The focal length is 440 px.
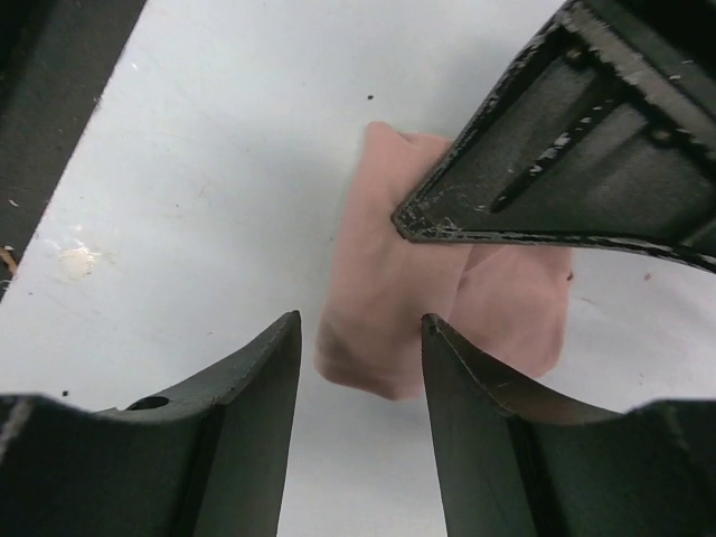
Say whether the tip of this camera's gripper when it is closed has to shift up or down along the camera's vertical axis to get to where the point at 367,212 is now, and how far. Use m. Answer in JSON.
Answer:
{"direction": "up", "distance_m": 0.039}

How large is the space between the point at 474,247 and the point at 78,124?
0.157m

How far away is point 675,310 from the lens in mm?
237

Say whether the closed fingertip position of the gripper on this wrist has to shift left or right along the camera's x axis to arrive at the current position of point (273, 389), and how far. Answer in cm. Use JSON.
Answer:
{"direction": "left", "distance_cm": 2.0}

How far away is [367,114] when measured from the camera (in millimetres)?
169

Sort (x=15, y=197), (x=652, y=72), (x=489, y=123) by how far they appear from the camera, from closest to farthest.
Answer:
(x=652, y=72)
(x=489, y=123)
(x=15, y=197)

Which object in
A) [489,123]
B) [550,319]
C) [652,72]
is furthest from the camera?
[550,319]

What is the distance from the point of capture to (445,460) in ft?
0.339

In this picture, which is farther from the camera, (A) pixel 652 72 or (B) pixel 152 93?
(B) pixel 152 93

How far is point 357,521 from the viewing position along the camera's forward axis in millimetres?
216

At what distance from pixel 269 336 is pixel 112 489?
0.073 m

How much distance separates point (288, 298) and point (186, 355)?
46mm

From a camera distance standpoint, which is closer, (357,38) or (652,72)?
(652,72)

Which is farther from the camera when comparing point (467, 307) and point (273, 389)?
point (467, 307)

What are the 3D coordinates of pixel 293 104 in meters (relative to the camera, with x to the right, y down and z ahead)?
(-0.026, -0.062, 0.161)

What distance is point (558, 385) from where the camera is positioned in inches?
8.98

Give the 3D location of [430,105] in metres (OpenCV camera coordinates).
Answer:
(0.027, -0.066, 0.174)

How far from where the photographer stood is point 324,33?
15.8cm

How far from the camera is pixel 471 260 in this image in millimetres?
179

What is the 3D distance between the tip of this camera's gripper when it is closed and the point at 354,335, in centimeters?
2.3

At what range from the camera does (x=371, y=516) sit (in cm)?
21.8

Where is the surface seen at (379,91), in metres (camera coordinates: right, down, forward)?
(0.006, -0.069, 0.168)

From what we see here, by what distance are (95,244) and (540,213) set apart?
151 millimetres

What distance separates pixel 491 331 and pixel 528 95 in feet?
0.324

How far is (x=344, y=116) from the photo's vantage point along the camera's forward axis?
0.547 ft

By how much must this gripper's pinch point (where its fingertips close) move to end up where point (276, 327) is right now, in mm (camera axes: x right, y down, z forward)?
(-24, -1, -24)

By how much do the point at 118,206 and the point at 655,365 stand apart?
0.278m
